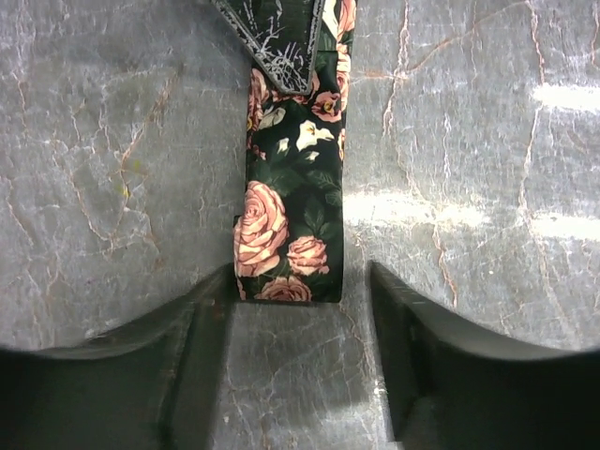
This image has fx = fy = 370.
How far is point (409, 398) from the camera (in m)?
0.083
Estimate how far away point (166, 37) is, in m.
0.163
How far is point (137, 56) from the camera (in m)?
0.161
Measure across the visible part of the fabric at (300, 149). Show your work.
Real span ≈ 3.8 cm
Endpoints: (246, 147), (343, 152)
Span in pixels = sqrt((343 - 246)^2 + (152 - 147)^2) = 97 px
